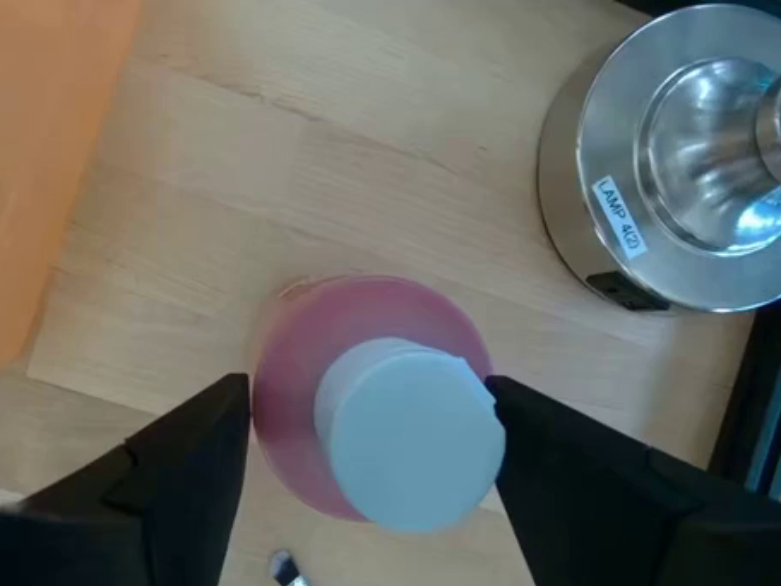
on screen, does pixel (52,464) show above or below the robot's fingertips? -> below
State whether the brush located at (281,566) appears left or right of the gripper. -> left
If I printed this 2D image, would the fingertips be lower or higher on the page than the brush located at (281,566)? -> higher
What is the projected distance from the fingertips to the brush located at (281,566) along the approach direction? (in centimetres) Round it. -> 9 cm
